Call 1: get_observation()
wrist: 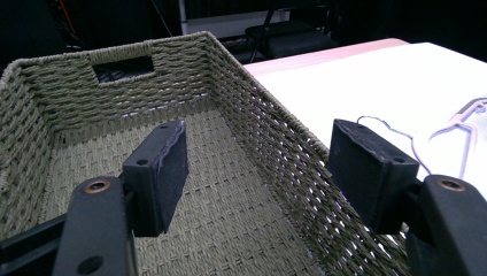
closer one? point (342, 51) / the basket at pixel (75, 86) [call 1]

Should be the basket at pixel (75, 86).

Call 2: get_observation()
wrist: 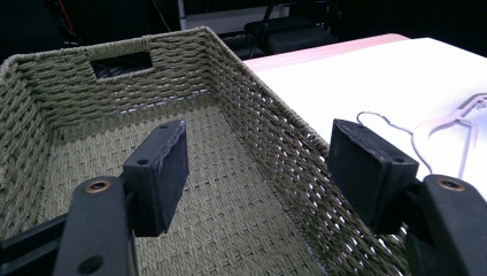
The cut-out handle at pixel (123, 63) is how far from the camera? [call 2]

I'd say 181.1 centimetres.

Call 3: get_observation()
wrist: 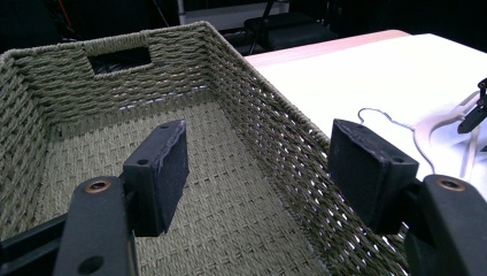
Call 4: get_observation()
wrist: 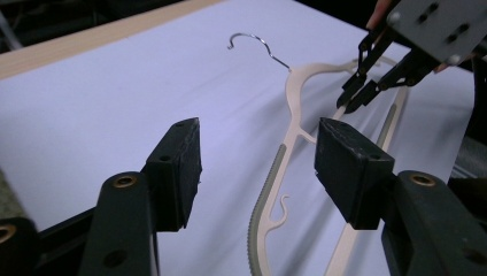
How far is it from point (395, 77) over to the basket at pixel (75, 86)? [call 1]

approx 58.2 centimetres

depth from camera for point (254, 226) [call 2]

I'd estimate 25.9 centimetres.

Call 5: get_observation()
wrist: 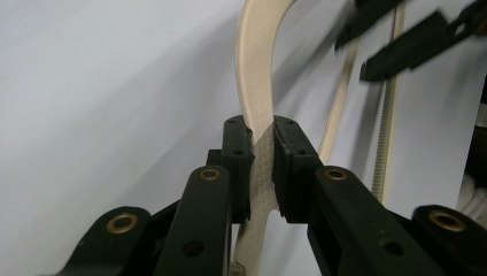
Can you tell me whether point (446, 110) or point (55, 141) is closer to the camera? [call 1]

The closer one is point (55, 141).

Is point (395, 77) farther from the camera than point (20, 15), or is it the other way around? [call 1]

It's point (20, 15).

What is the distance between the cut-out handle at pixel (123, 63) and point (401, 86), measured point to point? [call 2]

Around 183.5 centimetres, point to point.

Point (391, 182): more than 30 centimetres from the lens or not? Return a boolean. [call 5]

false

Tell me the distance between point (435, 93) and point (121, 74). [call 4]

51.0 centimetres

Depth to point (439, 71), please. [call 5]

Somewhere near 23.0 centimetres.

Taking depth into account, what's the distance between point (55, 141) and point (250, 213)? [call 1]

~29.7 centimetres

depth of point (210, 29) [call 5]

Estimated at 17.1 centimetres.

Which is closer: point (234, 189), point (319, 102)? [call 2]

Point (234, 189), by the look of it.

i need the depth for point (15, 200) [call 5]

Its depth is about 10.9 centimetres.

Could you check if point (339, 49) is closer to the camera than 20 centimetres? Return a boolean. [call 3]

false

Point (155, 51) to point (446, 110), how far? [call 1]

Somewhere around 49.4 centimetres.

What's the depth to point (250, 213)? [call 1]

Approximately 27.4 centimetres.

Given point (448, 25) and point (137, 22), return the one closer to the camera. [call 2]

I'd say point (448, 25).

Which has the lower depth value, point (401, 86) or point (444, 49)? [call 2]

It's point (401, 86).

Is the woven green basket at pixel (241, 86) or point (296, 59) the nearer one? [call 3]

The woven green basket at pixel (241, 86) is closer to the camera.

